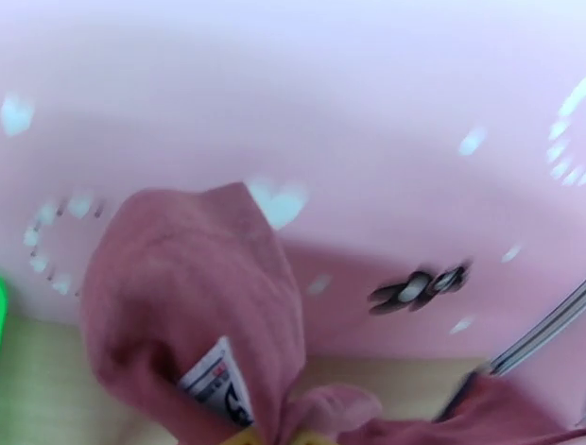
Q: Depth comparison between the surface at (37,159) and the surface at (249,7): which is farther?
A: I think the surface at (37,159).
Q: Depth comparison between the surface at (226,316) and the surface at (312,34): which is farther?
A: I think the surface at (312,34).
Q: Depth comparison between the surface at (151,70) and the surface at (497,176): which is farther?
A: I think the surface at (497,176).
